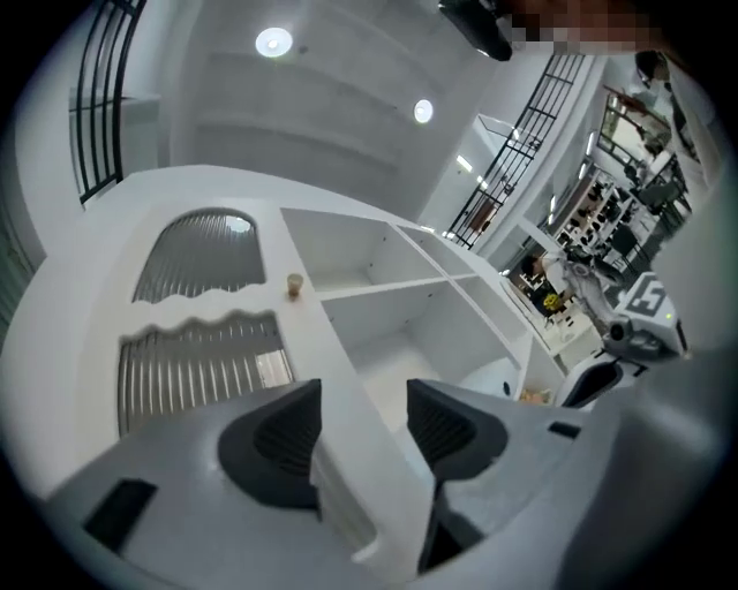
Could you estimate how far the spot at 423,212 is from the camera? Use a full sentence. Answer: The distance between the lens and the spot at 423,212 is 535.0 cm.
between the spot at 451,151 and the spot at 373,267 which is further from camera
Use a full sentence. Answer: Of the pair the spot at 451,151 and the spot at 373,267, the one farther out is the spot at 451,151.
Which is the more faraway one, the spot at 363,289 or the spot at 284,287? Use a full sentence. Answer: Of the spot at 363,289 and the spot at 284,287, the more distant from the viewpoint is the spot at 363,289.
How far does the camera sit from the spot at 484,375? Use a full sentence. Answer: In this image, the depth of the spot at 484,375 is roughly 30.7 cm.
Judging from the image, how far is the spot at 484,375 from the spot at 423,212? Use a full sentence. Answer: The distance separating the spot at 484,375 and the spot at 423,212 is roughly 605.8 cm.
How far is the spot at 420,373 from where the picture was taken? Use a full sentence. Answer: The distance from the camera to the spot at 420,373 is 50.5 cm.
